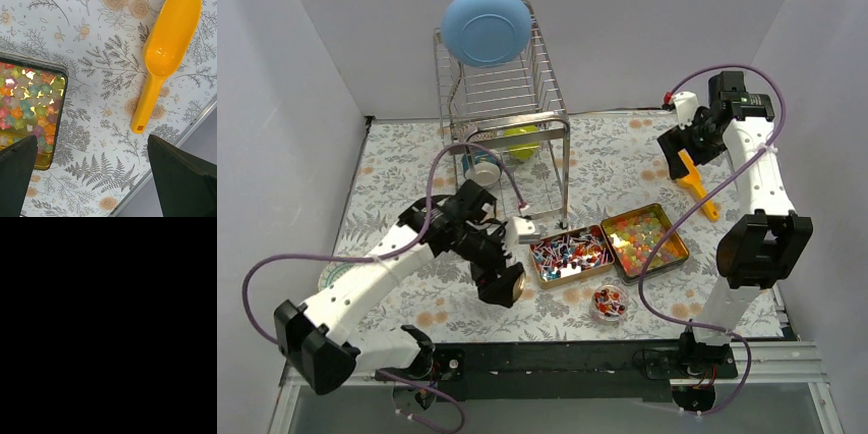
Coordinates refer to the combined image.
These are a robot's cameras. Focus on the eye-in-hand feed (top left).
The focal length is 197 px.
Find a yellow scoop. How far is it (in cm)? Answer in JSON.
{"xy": [166, 42], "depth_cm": 29.2}
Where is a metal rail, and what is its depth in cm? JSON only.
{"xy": [214, 99], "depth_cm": 36.7}
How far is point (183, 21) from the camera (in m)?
0.263
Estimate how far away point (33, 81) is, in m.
0.315
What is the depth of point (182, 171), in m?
0.091
